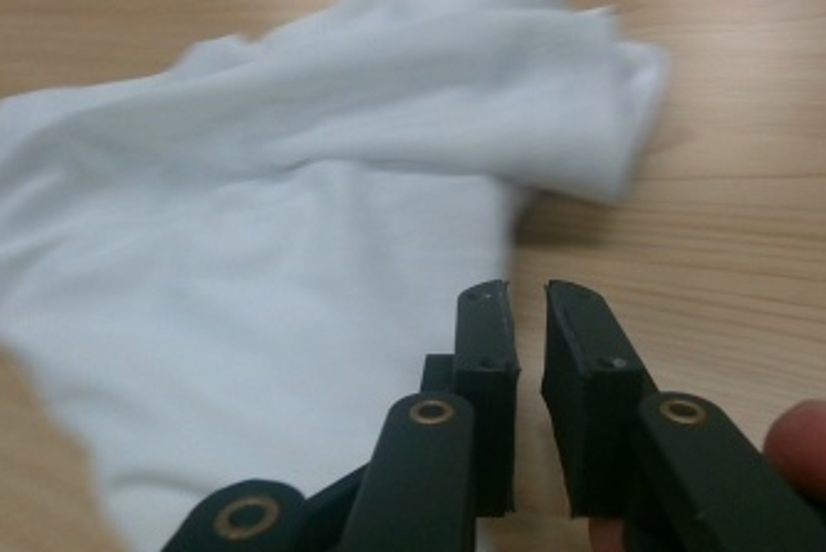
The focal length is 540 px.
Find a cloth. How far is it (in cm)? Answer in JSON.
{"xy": [265, 243], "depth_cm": 15.5}
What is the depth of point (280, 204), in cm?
16.4
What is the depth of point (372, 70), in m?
0.157
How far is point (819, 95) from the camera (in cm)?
15.4
